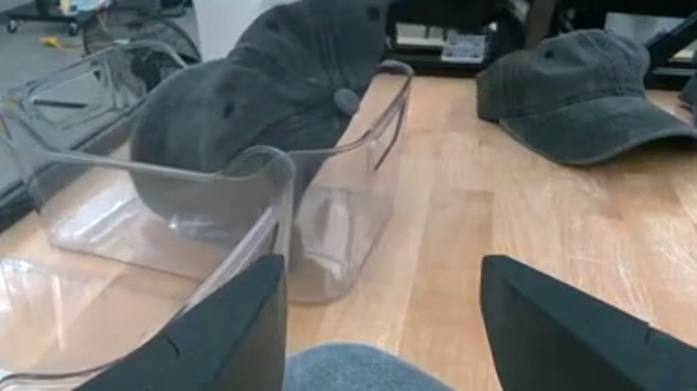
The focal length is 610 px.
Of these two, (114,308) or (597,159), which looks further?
(597,159)

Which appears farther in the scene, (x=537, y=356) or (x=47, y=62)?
(x=47, y=62)

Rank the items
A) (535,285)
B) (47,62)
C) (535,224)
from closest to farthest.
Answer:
(535,285)
(535,224)
(47,62)

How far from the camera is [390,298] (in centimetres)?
37.7

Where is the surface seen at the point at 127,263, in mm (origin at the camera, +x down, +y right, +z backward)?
(47, -153, -412)

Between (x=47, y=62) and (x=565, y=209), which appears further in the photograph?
(x=47, y=62)

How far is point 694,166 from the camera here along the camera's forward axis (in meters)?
0.523

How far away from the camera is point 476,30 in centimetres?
42.6

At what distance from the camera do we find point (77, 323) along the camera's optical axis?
358mm

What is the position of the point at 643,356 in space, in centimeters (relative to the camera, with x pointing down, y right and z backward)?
(1.8, 3.2, -6.8)

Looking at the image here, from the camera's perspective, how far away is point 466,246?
426mm

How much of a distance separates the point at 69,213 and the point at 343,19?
0.873ft

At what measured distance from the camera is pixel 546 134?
55.0 centimetres

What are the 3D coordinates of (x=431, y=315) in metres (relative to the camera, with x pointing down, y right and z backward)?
(0.071, 0.049, -0.365)

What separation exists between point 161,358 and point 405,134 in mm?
539

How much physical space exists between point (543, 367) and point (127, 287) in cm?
34.9

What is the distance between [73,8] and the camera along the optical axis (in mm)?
3942

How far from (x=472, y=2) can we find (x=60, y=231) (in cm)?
34.0

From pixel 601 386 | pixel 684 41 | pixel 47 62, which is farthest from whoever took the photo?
pixel 47 62

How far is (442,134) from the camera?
59.4cm

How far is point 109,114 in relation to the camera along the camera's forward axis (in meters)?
0.551

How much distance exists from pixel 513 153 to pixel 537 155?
22 millimetres

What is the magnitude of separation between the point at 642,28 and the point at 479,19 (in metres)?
0.668
